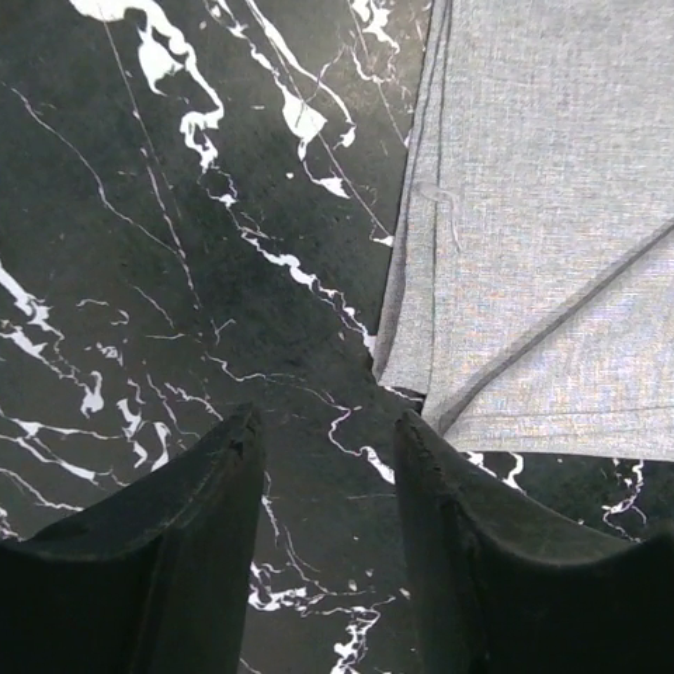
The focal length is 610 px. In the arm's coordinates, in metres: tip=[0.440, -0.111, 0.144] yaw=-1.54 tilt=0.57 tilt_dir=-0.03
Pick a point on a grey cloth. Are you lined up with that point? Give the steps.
Grey cloth: at (667, 246)
Going straight down, the gripper lands at: (318, 295)
Gap right in the picture ≈ 0.151 m
Gap up in the picture ≈ 0.022 m
Picture right, in the arm's axes = (cos(yaw), sin(yaw)) = (cos(-1.54), sin(-1.54)) = (0.031, -1.000)
Picture up, in the arm's axes = (-sin(yaw), cos(yaw)) = (1.000, 0.031)
Move = gap right · picture right + gap up · picture up = 0.151 · (0.031, -1.000) + 0.022 · (1.000, 0.031) = (0.027, -0.150) m
New position = tip + move = (0.440, -0.111) + (0.027, -0.150) = (0.467, -0.261) m
Distance to move = √(0.027² + (-0.150)²) = 0.152 m
Lined up (within 0.02 m)? 0.152 ≥ 0.02, so no
